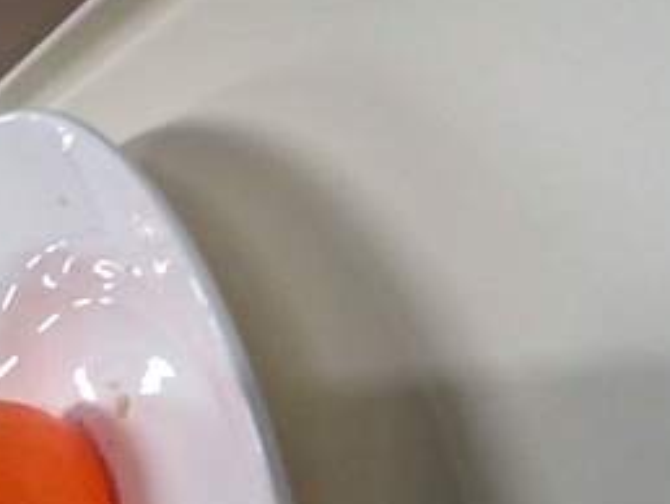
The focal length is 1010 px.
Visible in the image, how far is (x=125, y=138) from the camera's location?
0.257 metres

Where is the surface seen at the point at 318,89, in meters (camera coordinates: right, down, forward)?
(-0.004, -0.031, 0.196)

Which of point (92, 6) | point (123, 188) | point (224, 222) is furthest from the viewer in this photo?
point (92, 6)

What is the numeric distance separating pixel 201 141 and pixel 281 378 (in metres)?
0.059

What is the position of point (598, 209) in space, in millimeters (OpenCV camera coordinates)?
(37, -6, 147)

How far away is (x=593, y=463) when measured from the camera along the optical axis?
14.8 cm

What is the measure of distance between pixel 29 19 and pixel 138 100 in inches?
3.51

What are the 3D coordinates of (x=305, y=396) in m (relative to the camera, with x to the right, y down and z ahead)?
(-0.006, 0.029, 0.199)

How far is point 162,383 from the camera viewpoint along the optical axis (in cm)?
22.7

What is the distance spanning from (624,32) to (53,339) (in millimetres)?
175

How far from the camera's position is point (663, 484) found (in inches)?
5.48

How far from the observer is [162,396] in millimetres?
228

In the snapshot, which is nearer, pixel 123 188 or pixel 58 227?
pixel 123 188

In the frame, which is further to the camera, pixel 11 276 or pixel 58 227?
pixel 11 276

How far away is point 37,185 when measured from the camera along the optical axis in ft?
0.763

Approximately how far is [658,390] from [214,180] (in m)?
0.116

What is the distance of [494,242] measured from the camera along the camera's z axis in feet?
0.533

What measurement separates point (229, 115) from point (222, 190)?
0.65 inches

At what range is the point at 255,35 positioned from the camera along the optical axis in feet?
0.696

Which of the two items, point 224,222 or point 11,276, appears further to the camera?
point 11,276

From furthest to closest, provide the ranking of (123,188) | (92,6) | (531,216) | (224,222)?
(92,6) > (224,222) > (123,188) > (531,216)

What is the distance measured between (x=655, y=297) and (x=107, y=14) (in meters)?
0.162

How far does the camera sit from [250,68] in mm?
213
